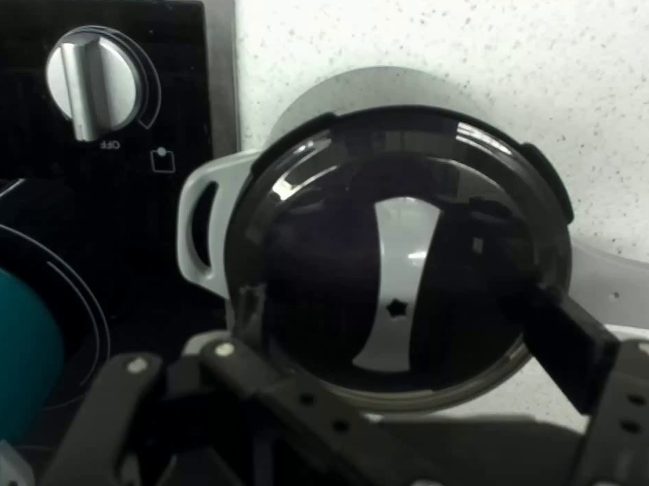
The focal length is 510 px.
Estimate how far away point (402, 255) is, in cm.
15.0
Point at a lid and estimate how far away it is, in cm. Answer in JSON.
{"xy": [399, 217], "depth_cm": 14.6}
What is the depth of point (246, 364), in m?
0.11
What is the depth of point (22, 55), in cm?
22.0
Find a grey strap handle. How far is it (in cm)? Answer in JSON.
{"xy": [224, 173], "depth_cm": 16.6}
